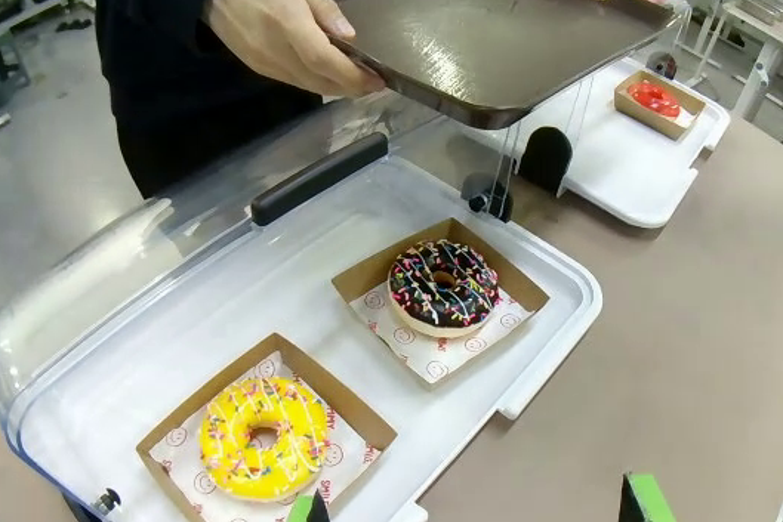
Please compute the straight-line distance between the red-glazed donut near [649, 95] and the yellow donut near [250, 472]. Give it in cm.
roughly 75.9 cm

